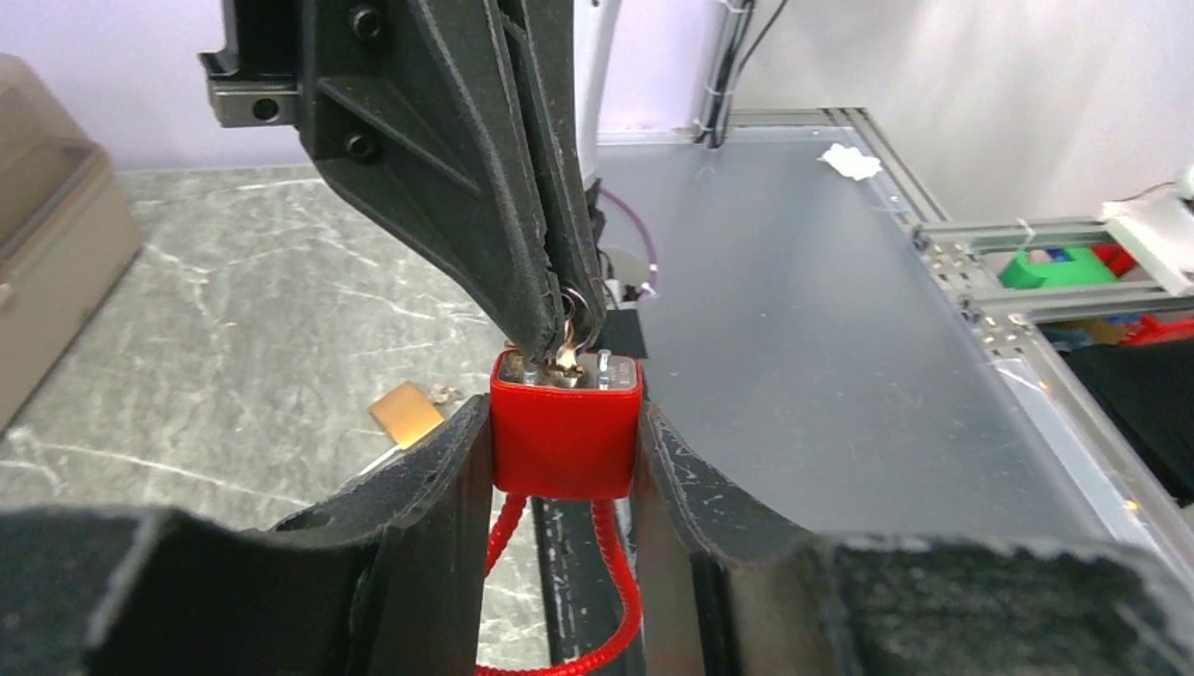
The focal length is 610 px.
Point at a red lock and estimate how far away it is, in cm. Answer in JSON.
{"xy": [561, 414], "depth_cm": 13.1}
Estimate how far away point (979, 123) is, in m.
1.270
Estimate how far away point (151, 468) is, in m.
0.510
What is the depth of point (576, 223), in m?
0.127
